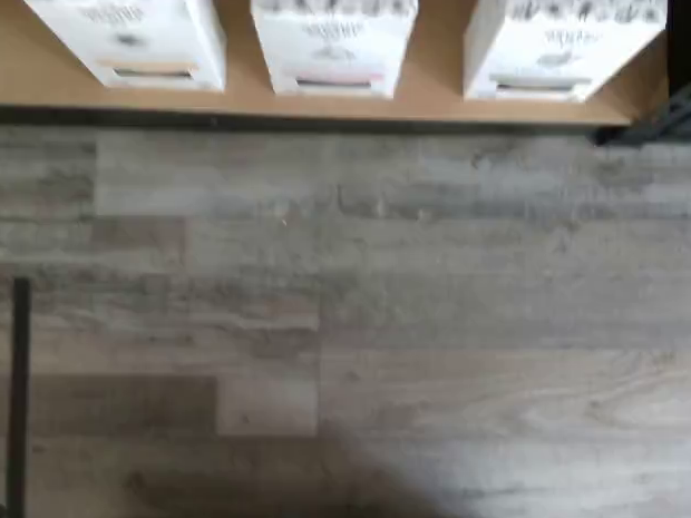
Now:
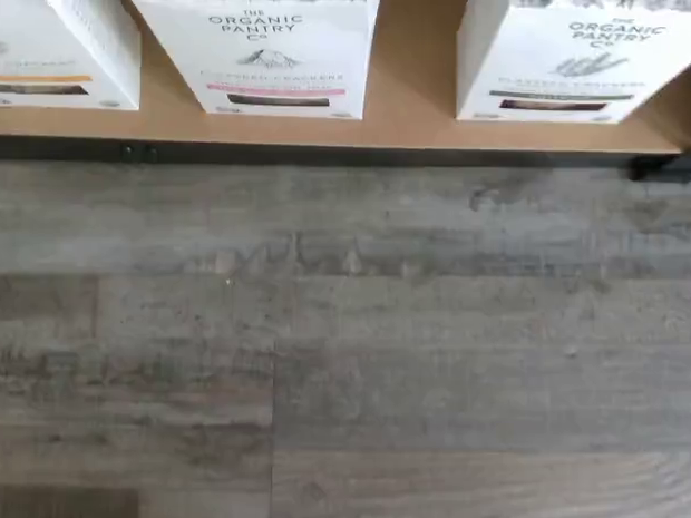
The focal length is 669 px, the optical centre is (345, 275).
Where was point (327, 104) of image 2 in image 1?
[368, 85]
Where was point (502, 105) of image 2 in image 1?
[497, 87]
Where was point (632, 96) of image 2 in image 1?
[591, 80]
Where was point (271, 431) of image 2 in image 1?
[318, 334]
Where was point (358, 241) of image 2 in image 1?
[385, 192]
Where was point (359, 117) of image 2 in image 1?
[391, 96]
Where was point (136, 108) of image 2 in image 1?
[222, 90]
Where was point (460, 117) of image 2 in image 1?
[467, 96]
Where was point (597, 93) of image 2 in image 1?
[566, 78]
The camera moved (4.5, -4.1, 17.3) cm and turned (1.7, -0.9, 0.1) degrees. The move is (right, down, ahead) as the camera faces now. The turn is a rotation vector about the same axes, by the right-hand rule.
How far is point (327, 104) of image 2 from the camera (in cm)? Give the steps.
Same point in image 1: (368, 85)
Lens distortion: small
Corrected for the turn = (368, 85) rotated by (-1.7, 0.9, -0.1) degrees = (378, 106)
Shift in x = 378 - 327 = 51 px
Pixels from centre = 378 - 345 = 33 px
Depth = (focal length * move right - pixels from centre * move ahead) / shift = (669 * 4.5 - 33 * 17.3) / 51 = (3010.5 - 570.9) / 51 = 2439.6 / 51 = 47.8 cm
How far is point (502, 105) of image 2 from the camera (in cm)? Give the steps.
Same point in image 1: (497, 87)
Lens distortion: small
Corrected for the turn = (497, 87) rotated by (-1.7, 0.9, -0.1) degrees = (507, 107)
Shift in x = 507 - 502 = 5 px, too small to triangulate
Depth by eye: about 47.6 cm
